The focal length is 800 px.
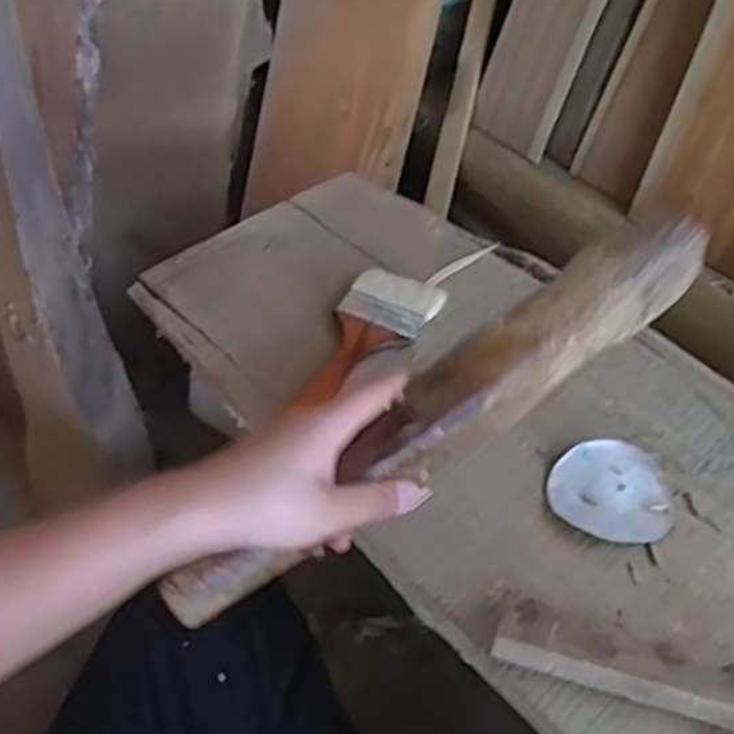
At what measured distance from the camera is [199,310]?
677mm

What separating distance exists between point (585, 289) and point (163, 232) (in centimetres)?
59.2

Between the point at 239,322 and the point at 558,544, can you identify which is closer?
the point at 558,544

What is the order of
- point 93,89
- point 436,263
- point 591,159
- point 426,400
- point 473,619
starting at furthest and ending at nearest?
1. point 591,159
2. point 93,89
3. point 436,263
4. point 473,619
5. point 426,400

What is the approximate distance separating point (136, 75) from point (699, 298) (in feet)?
2.024

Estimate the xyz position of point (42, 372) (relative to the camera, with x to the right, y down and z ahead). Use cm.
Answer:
(-32.0, 0.5, 79.8)

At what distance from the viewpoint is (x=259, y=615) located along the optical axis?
60.4cm

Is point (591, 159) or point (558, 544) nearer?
point (558, 544)

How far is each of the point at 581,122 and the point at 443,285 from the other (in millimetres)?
362

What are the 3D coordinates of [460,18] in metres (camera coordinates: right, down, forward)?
(0.118, -0.438, 0.984)

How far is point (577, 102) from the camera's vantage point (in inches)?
35.50

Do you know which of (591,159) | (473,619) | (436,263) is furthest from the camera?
(591,159)

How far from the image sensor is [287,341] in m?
0.652

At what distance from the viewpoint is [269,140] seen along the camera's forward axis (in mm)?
974

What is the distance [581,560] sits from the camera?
0.531 meters

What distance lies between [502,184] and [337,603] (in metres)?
0.526

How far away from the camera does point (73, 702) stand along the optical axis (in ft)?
1.955

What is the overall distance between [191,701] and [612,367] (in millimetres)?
403

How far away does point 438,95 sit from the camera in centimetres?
99.9

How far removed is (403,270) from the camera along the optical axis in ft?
2.253

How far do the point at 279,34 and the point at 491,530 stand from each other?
0.713m

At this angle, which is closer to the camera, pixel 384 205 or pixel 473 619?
pixel 473 619

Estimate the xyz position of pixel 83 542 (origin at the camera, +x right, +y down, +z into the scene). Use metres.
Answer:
(-0.133, 0.083, 0.383)
